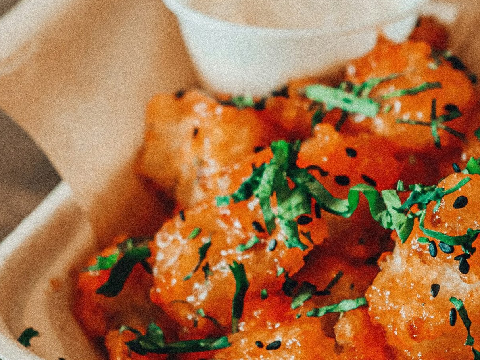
**How broad is the cilantro leaf @ (173, 346)?**
Roughly 5 mm.

**Along its longest axis, how long is the cilantro leaf @ (173, 346)?**
Roughly 22 mm.

**which one closer to camera, the white plastic sauce cup or the cilantro leaf @ (173, 346)?**
The cilantro leaf.

